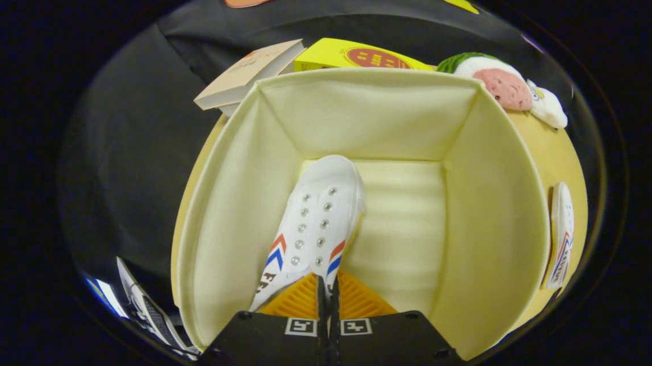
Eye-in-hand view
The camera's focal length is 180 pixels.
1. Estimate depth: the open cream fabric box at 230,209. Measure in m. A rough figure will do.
Its depth is about 0.12 m.
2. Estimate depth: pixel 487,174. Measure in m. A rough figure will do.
Its depth is about 0.10 m.
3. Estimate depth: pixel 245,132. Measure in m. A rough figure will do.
Its depth is about 0.13 m.
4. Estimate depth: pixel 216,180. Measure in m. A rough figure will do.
Its depth is about 0.11 m.
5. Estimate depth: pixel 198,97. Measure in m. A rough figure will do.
Its depth is about 0.26 m.
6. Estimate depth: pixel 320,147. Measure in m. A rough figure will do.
Its depth is about 0.21 m.
